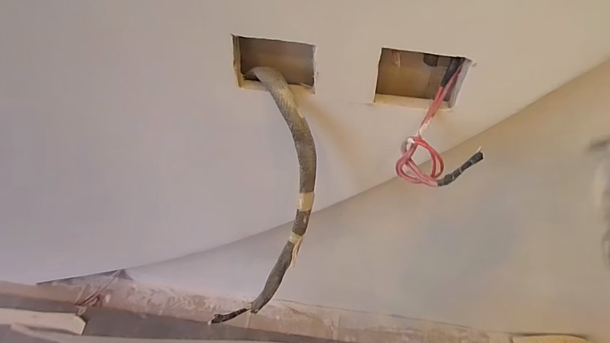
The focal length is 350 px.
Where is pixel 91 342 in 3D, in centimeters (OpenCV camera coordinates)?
(-46.5, 37.2, 75.0)

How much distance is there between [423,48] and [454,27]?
0.161 ft

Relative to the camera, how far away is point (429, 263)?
0.62m

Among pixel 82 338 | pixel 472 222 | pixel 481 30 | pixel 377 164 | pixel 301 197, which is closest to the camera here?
pixel 301 197

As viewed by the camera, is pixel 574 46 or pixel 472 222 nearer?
pixel 574 46

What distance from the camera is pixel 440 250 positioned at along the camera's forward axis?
600 millimetres

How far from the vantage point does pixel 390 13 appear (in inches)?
18.14

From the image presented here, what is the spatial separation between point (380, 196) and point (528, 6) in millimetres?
308

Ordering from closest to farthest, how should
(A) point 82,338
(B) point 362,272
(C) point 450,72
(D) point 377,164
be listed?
1. (C) point 450,72
2. (D) point 377,164
3. (B) point 362,272
4. (A) point 82,338

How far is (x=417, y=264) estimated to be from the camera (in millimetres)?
633

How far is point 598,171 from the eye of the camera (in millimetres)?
297

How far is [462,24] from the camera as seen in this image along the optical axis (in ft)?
1.54

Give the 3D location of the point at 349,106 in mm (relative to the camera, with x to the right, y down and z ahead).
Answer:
(49, -73, 385)

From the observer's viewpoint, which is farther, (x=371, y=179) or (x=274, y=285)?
(x=371, y=179)

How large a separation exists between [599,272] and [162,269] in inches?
38.62

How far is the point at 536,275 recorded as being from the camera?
59.5 cm

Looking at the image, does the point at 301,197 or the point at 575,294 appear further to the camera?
the point at 575,294

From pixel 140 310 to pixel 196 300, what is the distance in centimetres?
12.7

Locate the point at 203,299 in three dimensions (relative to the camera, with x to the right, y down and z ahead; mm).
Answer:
(-242, 307, 826)

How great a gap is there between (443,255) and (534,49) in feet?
1.14

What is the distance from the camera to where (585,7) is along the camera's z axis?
41.2 centimetres

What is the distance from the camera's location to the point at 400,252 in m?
0.62

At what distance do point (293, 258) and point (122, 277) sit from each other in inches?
25.44
